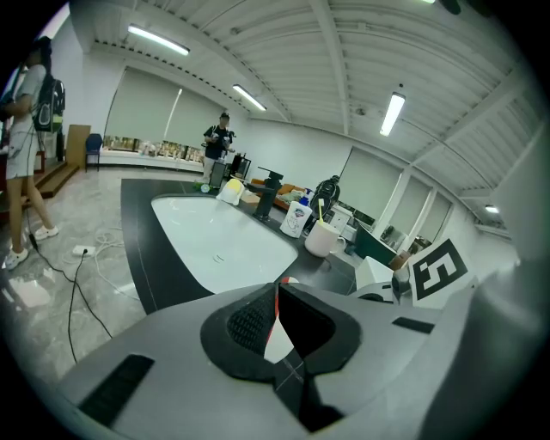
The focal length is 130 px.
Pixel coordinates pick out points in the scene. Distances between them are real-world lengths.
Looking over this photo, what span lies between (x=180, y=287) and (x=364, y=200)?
4073 mm

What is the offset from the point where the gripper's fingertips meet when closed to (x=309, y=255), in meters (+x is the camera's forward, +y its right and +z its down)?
(0.258, 0.094, 0.053)

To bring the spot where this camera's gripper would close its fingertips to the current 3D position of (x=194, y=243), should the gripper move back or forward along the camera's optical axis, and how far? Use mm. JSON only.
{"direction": "forward", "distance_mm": 131}

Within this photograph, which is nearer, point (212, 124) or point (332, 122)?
point (332, 122)

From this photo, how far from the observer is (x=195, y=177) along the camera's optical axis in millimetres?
3507

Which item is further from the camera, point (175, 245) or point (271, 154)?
point (271, 154)

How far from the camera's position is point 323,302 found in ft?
0.22

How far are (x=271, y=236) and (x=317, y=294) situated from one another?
337mm

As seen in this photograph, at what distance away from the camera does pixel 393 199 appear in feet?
8.98

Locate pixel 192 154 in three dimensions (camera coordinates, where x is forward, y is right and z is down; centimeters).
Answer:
(363.3, -274.7, -218.7)

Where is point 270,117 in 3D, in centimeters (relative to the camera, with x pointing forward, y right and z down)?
(383.3, -17.4, -357.9)

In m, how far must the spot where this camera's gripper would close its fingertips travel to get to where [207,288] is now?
0.13

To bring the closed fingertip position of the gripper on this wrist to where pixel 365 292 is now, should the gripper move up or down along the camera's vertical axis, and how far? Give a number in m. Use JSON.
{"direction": "down", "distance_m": 0.055}

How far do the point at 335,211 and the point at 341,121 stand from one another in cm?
238.5

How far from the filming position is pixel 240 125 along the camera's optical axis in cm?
419.8

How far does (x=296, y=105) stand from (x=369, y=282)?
13.366ft

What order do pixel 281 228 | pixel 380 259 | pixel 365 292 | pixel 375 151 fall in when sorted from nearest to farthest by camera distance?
pixel 365 292 → pixel 281 228 → pixel 380 259 → pixel 375 151

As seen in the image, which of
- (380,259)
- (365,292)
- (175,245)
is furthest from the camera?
(380,259)

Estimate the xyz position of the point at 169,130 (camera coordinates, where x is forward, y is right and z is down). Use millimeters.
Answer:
(2658, -3033, -2577)

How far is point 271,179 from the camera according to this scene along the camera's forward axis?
460 mm

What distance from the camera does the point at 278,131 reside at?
3886 millimetres

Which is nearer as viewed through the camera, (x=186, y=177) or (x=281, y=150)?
(x=186, y=177)

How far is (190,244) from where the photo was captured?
9.14 inches

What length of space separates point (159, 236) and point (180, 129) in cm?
463.7

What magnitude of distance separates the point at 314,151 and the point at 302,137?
617 millimetres

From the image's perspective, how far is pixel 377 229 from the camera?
300.5 centimetres

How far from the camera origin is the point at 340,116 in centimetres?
245.6
